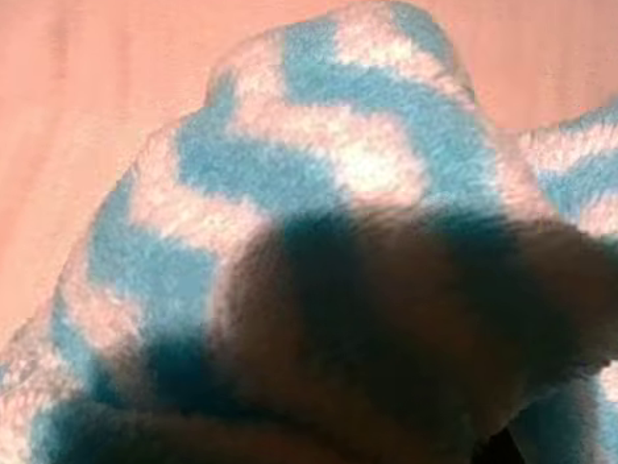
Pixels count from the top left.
Input: What's the distance to pixel (x=162, y=85) from the camera position? Reply in plain English.
Output: 28.2 centimeters, roughly.
Input: Find the depth of pixel (x=556, y=53). Reply in plain English.
Output: Approximately 28.6 centimeters.
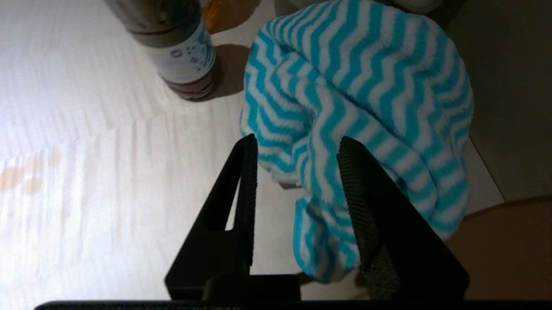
Input: What's the distance to pixel (x=154, y=253) from the camera position? Reply in plain English.
Output: 26.9 centimeters, roughly.
Input: Find the depth of pixel (x=519, y=203). Reply in plain English.
Output: Approximately 27.9 centimeters.
